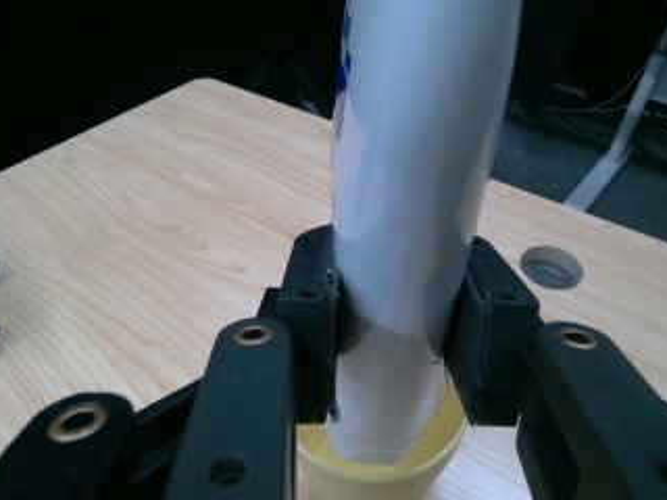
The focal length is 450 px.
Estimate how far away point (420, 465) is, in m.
0.175
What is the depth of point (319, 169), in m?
0.486
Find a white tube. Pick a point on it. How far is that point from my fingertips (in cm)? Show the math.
Where the fingertips would meet: pixel (387, 276), depth: about 11.2 cm
White tube: pixel (428, 57), depth: about 5.8 cm
Ahead = object depth - fingertip depth = 5.8 - 11.2 = -5.4 cm
Right of the fingertips: about 0.1 cm
Down from the fingertips: about -3.1 cm
Straight-line distance = sqrt(ahead^2 + right^2 + down^2) = sqrt((-5.4)^2 + 0.1^2 + (-3.1)^2) = 6.2 cm
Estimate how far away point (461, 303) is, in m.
0.085
